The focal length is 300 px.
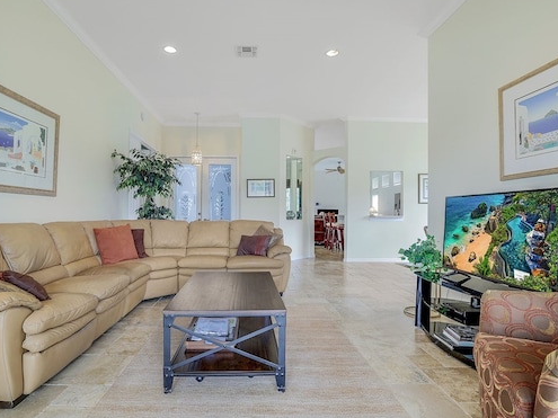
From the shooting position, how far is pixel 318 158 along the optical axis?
7194 mm

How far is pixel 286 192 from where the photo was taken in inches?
257

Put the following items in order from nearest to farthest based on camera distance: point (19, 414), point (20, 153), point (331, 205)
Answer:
point (19, 414)
point (20, 153)
point (331, 205)

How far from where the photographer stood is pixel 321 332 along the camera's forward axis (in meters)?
2.65

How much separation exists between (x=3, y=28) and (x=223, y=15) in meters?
1.90

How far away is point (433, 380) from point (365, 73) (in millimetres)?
3995

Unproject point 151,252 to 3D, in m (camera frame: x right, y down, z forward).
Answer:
(-1.78, 0.61, 3.97)

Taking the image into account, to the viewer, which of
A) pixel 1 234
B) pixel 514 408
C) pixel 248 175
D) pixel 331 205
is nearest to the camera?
pixel 514 408

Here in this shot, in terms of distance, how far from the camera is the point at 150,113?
18.8 ft

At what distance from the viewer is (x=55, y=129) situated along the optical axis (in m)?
2.85

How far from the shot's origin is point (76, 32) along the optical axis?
311cm

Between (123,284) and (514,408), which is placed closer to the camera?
(514,408)

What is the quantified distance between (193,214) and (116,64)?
346cm

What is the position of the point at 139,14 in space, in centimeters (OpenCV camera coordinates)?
(-145, -200, 294)

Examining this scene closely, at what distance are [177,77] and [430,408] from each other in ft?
15.5

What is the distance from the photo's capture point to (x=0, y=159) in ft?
7.24

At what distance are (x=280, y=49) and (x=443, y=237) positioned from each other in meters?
2.84

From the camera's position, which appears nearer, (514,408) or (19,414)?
(514,408)

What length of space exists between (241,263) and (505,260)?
2.56 m

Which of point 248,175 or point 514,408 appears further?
point 248,175

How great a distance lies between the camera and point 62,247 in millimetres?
2631

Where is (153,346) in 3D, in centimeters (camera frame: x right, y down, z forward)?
(-99, 108, 225)

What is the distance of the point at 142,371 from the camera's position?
1.89 m
